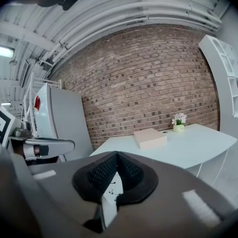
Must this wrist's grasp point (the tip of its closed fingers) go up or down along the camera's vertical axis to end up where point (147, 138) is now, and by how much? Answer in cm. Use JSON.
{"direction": "down", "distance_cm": 11.5}

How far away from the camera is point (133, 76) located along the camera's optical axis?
31.76 inches

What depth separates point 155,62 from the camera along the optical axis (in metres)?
0.699

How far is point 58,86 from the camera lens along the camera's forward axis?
1064mm

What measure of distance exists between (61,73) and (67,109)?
1229 millimetres

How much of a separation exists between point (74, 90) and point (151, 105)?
1275mm

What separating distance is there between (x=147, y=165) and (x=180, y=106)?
996 millimetres

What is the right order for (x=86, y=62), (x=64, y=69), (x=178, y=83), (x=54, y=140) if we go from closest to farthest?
1. (x=54, y=140)
2. (x=178, y=83)
3. (x=86, y=62)
4. (x=64, y=69)

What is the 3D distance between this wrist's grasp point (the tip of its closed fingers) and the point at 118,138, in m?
0.810

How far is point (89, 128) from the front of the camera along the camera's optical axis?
3.557 ft

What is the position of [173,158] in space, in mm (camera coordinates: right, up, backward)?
(325, -236, -322)

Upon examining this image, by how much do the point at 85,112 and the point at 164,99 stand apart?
3.785ft

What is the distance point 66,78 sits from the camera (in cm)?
111.3

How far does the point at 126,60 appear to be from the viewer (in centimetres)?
79.3

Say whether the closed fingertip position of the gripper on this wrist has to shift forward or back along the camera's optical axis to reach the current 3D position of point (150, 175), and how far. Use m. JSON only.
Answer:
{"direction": "back", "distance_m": 0.064}

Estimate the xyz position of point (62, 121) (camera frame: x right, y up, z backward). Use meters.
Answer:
(-0.605, -0.035, -0.639)

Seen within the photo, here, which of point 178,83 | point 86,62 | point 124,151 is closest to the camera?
point 124,151

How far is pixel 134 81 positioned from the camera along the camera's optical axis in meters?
0.811

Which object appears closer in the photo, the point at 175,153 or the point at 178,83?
the point at 175,153

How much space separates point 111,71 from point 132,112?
655 mm

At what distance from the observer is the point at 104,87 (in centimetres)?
92.9

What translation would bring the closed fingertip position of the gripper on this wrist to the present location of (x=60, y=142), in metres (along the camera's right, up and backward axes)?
(-0.106, 0.003, -0.002)

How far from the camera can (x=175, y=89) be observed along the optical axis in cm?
69.1

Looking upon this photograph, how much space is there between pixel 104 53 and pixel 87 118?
1.098 m

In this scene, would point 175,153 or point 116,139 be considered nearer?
point 175,153

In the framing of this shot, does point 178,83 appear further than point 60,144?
Yes

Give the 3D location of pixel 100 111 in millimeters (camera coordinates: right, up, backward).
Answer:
(-273, 111, -993)
